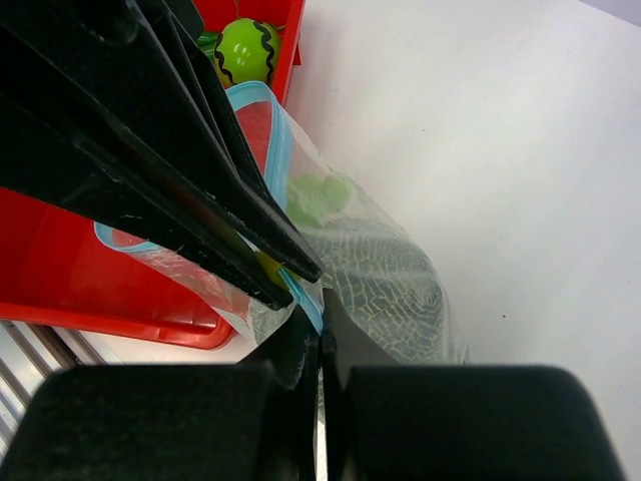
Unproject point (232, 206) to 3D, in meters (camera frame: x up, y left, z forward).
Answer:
(0.009, 0.021, 0.091)

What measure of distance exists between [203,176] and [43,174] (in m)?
0.029

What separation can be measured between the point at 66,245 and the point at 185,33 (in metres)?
0.421

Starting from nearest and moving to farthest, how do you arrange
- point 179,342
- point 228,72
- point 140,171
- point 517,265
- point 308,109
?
point 140,171
point 179,342
point 517,265
point 228,72
point 308,109

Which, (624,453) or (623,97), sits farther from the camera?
(623,97)

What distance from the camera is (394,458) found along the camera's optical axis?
3.0 cm

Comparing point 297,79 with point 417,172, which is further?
point 297,79

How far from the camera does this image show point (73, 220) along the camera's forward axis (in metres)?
0.451

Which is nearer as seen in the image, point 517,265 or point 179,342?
point 179,342

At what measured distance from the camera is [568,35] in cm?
49.3

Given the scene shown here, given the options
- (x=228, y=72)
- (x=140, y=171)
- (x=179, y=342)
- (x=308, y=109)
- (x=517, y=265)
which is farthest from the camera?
(x=308, y=109)

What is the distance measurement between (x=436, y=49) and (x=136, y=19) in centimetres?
51.8

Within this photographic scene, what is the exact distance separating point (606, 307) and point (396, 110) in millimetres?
308

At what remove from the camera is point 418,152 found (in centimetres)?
45.3

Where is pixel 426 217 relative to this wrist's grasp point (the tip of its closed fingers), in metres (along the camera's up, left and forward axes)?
(0.048, -0.112, 0.275)

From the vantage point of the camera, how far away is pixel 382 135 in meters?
0.465

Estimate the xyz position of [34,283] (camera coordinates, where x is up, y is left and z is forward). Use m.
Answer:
(-0.042, 0.318, 0.426)

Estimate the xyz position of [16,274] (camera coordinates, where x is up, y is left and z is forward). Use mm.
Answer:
(-32, 336, 423)

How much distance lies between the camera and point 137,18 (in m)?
0.064

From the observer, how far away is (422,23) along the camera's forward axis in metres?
0.519

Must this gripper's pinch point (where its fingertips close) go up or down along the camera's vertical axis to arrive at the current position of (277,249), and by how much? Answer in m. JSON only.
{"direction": "up", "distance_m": 0.018}

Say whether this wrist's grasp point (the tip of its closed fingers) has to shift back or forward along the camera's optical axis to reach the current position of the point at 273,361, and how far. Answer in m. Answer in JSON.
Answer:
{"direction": "back", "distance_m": 0.069}

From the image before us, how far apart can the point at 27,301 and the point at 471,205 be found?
491 millimetres

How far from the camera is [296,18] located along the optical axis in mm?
436

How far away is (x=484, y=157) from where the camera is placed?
444 millimetres

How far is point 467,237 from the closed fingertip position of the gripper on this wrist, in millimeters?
306

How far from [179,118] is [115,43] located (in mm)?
16
